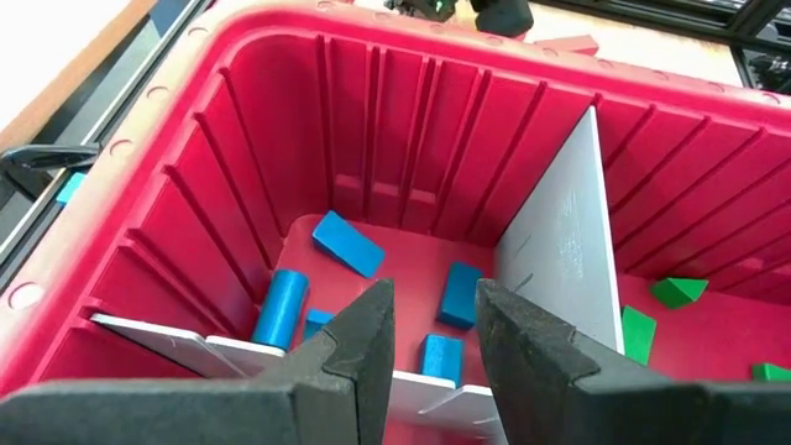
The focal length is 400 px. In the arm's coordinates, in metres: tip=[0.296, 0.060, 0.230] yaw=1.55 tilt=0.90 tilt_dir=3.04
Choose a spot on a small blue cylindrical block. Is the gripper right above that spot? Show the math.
Small blue cylindrical block: at (276, 326)
Where the gripper would land: (380, 405)
Gap right in the picture ~ -0.082 m
Gap up in the picture ~ 0.049 m
Picture right, in the arm's axes = (cos(yaw), sin(yaw)) = (cos(1.55), sin(1.55)) = (0.021, 1.000)
Picture up, in the arm's axes = (-sin(yaw), cos(yaw)) = (-1.000, 0.021)
Move = gap right * picture right + gap up * picture up = -0.082 * (0.021, 1.000) + 0.049 * (-1.000, 0.021) = (-0.051, -0.081) m
New position = tip + move = (0.296, 0.060) + (-0.051, -0.081) = (0.245, -0.021) m
Distance to move = sqrt((-0.051)**2 + (-0.081)**2) = 0.096 m
Lined up (within 0.02 m)? 0.096 >= 0.02, so no
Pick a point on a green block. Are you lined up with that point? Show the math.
Green block: at (676, 291)
Where the gripper would land: (380, 405)
Gap right in the picture ~ 0.258 m
Gap up in the picture ~ 0.093 m
Picture right, in the arm's axes = (cos(yaw), sin(yaw)) = (cos(1.55), sin(1.55)) = (0.021, 1.000)
Picture up, in the arm's axes = (-sin(yaw), cos(yaw)) = (-1.000, 0.021)
Move = gap right * picture right + gap up * picture up = 0.258 * (0.021, 1.000) + 0.093 * (-1.000, 0.021) = (-0.088, 0.260) m
New position = tip + move = (0.296, 0.060) + (-0.088, 0.260) = (0.208, 0.320) m
Distance to move = sqrt((-0.088)**2 + 0.260**2) = 0.274 m
Lined up (within 0.02 m)? 0.274 >= 0.02, so no
